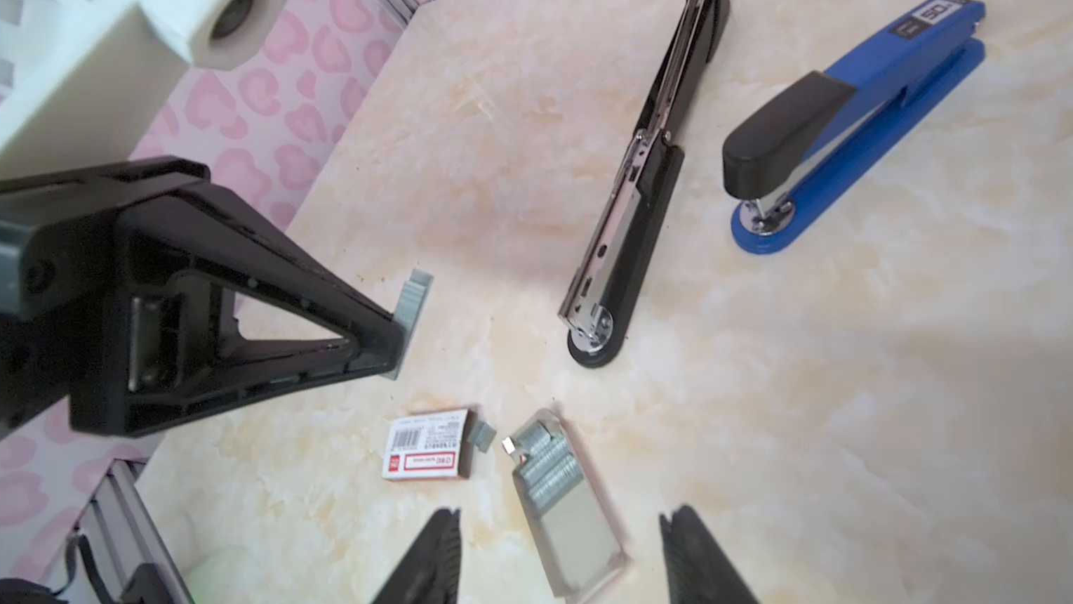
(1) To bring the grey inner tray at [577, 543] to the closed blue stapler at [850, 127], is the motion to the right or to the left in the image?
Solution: right
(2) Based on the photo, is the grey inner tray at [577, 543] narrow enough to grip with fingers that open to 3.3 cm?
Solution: no
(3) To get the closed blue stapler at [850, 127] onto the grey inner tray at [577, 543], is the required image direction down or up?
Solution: down
